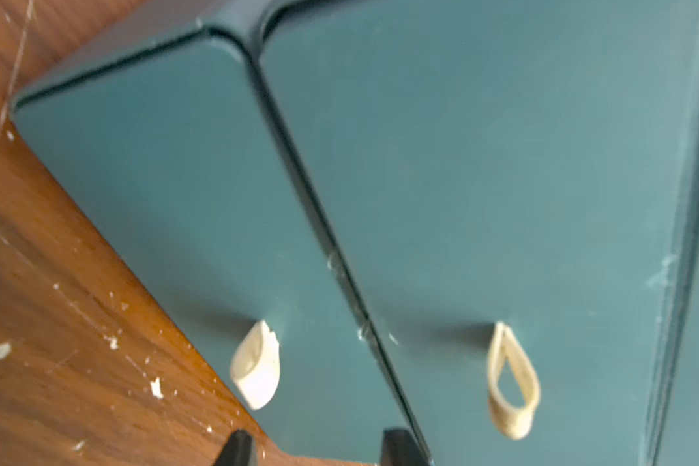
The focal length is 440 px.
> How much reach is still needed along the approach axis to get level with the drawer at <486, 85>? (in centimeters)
1.4 centimeters
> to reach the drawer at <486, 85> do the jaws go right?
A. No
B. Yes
B
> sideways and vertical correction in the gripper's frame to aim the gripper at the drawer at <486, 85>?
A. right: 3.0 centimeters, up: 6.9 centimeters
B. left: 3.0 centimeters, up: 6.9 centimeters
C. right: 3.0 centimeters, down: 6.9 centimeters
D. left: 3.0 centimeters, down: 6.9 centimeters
A
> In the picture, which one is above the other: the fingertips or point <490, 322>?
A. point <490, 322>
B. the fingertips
A
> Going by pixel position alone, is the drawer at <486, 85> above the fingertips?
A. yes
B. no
A
